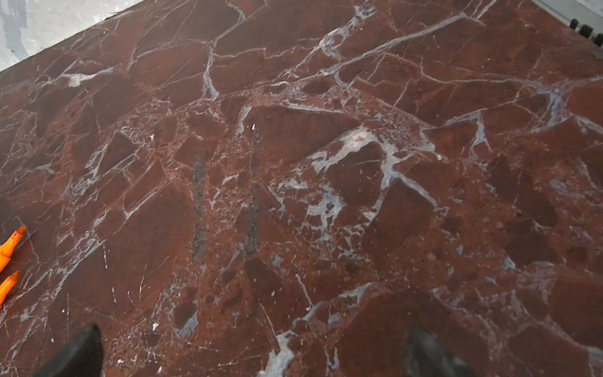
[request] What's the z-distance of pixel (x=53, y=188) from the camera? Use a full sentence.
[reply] The distance from the camera to pixel (x=53, y=188) comes out to 11.5 inches.
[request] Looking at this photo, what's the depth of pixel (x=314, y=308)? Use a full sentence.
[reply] The depth of pixel (x=314, y=308) is 8.4 inches.
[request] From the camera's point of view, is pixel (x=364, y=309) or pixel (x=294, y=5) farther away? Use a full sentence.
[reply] Of the two, pixel (x=294, y=5) and pixel (x=364, y=309), the farther is pixel (x=294, y=5).
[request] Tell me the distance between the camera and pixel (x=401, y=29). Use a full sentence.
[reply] The picture puts pixel (x=401, y=29) at a depth of 11.8 inches.
